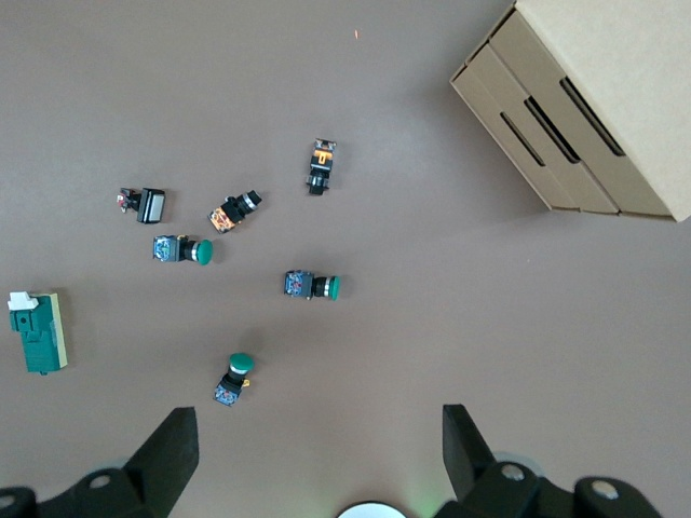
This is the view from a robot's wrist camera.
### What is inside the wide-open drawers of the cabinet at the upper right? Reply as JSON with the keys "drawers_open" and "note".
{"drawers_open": false, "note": "The drawers of the cabinet at the upper right are not wide open, so no contents can be seen."}

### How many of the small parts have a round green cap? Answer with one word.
Three

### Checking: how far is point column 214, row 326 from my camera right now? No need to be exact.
roughly 66 centimetres

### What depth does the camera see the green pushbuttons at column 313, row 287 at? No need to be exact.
roughly 62 centimetres

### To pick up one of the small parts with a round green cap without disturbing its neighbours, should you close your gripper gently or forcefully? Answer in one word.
Gently

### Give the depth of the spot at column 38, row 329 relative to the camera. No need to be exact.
roughly 62 centimetres

